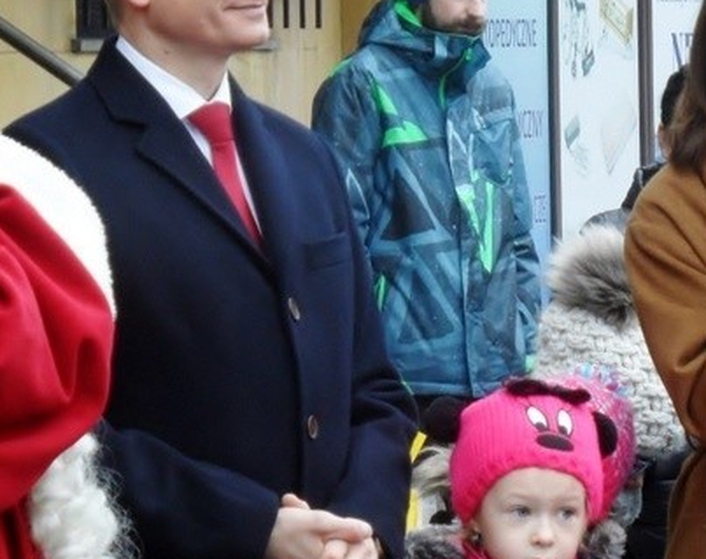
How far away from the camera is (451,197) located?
22.3 ft

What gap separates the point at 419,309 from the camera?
22.2 ft

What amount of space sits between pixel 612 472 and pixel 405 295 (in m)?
2.01

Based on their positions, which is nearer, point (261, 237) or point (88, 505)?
point (88, 505)

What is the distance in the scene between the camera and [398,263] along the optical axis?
22.2ft

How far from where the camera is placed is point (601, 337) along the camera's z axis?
5.83 meters

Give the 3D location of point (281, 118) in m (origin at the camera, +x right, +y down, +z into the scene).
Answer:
(-0.11, -0.24, 4.07)

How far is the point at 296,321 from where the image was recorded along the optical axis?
3791 mm

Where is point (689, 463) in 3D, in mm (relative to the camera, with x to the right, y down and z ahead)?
(559, 306, 4525)

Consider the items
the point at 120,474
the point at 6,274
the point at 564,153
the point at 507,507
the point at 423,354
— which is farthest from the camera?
the point at 564,153

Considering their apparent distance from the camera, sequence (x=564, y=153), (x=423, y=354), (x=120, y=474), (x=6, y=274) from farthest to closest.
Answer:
(x=564, y=153) → (x=423, y=354) → (x=120, y=474) → (x=6, y=274)

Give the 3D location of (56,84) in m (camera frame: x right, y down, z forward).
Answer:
(-1.05, -0.69, 9.57)

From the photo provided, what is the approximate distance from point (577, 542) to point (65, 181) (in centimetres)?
168

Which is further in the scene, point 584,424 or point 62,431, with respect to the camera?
point 584,424

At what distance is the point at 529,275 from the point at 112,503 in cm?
373

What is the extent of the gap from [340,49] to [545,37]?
7.44 feet

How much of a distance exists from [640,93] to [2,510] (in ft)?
39.9

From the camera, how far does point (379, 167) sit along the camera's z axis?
6766mm

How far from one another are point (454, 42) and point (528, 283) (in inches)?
28.5

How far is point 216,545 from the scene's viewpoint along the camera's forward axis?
3.60m

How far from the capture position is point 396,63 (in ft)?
22.5

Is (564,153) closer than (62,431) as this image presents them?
No

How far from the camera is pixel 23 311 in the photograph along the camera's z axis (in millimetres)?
2749
